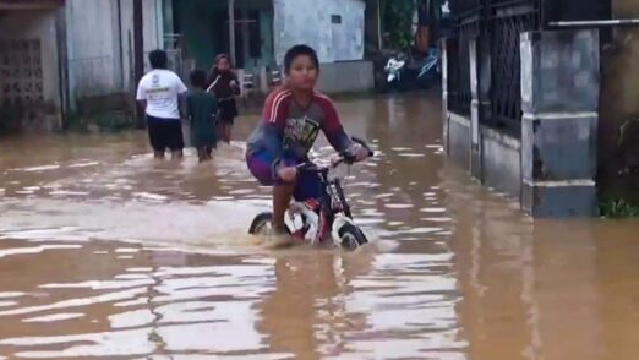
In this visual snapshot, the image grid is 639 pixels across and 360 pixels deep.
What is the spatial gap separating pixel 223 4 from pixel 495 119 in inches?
872

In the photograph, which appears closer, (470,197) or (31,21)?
(470,197)

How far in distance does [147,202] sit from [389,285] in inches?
191

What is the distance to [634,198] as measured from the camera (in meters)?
10.4

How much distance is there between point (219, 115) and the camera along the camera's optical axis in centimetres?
1821

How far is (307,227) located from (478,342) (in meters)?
2.82

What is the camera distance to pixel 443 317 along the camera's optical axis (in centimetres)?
684

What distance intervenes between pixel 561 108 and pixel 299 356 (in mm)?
4750

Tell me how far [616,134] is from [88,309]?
16.4 feet

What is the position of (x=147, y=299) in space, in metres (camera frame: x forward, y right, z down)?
(7.42, -1.00, 0.69)

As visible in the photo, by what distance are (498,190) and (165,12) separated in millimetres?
19655

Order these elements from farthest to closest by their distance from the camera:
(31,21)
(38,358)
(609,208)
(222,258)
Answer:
(31,21) → (609,208) → (222,258) → (38,358)

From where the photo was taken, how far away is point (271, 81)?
32.8 meters

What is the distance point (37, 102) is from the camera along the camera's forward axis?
75.8 ft

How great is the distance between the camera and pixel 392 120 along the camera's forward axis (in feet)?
81.4

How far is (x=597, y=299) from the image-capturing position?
724cm

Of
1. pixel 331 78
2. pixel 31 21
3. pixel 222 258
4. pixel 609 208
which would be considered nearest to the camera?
pixel 222 258

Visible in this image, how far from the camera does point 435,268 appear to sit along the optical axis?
27.2 ft

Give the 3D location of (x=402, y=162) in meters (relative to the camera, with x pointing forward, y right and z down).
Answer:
(15.95, 1.02, -0.22)

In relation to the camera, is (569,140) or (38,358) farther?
(569,140)

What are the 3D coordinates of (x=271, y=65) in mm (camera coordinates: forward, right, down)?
(36004, -1359, -3215)

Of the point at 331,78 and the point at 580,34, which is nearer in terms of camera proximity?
the point at 580,34

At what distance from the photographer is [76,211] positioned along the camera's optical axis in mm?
11507
